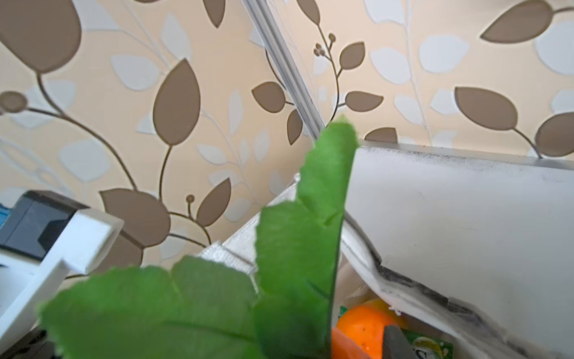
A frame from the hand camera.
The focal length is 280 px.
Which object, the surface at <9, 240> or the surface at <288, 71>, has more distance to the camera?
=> surface at <288, 71>
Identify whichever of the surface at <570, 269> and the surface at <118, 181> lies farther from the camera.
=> surface at <118, 181>
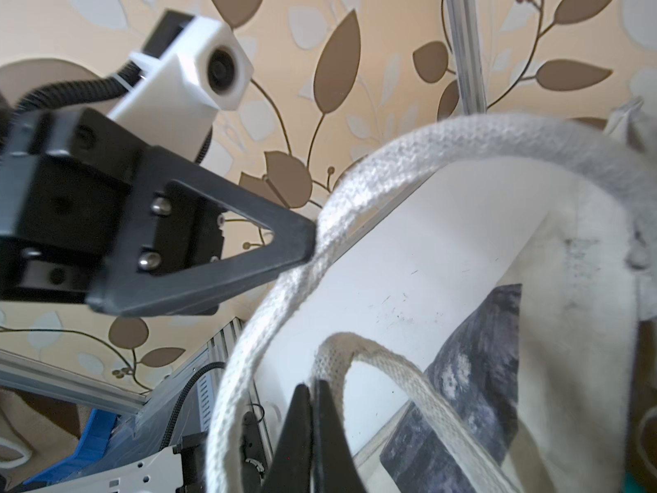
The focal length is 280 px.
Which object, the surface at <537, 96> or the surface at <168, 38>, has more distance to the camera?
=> surface at <537, 96>
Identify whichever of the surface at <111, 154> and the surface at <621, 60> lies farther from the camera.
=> surface at <621, 60>
